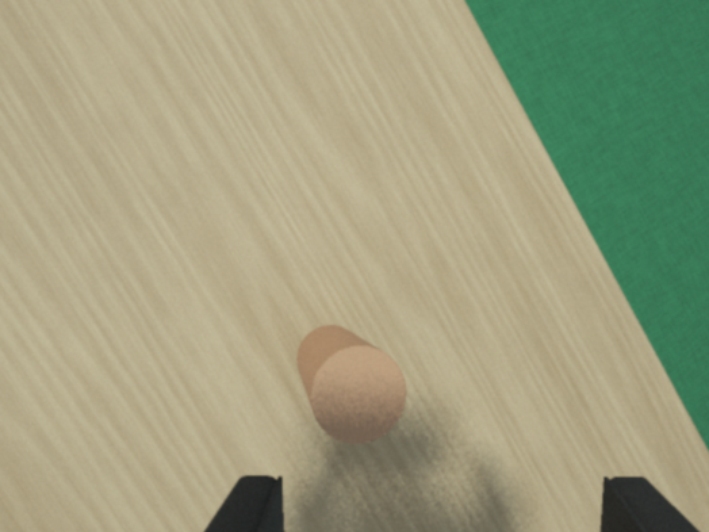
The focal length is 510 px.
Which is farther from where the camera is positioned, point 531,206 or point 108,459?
point 531,206

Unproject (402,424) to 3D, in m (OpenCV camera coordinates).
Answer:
(0.024, 0.080, 0.259)

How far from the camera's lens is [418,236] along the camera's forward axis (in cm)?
26.3

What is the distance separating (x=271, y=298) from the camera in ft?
0.818

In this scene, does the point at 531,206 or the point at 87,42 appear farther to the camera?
the point at 531,206

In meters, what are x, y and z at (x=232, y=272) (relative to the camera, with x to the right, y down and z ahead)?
(-0.058, 0.003, 0.247)

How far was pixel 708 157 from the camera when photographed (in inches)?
40.99

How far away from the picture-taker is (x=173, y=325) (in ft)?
0.793

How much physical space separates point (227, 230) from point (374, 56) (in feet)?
0.381

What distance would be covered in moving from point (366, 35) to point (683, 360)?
41.71 inches

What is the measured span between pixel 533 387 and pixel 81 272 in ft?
0.754

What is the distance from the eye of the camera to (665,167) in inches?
40.24

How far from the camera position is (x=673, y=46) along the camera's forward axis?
1.034 meters

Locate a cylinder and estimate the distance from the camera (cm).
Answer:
(351, 385), 17.1 cm

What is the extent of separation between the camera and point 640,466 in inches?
11.05

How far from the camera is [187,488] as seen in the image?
24.1 cm

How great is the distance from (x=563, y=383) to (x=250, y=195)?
193 mm
